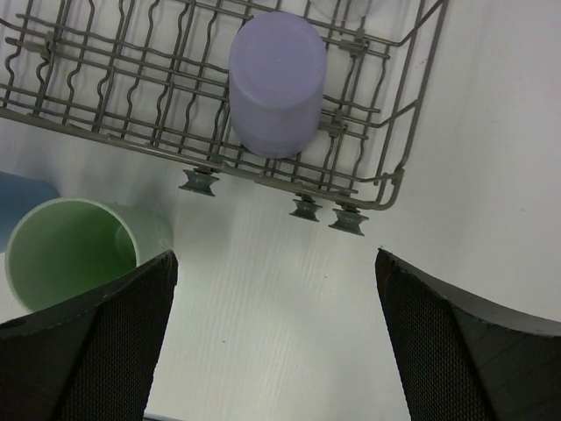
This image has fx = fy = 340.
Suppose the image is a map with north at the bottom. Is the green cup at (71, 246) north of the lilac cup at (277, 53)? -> yes
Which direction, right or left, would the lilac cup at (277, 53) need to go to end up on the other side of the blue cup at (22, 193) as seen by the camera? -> left
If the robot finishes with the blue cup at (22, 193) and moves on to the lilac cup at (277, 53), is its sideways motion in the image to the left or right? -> right
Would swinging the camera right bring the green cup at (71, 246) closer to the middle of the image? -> no
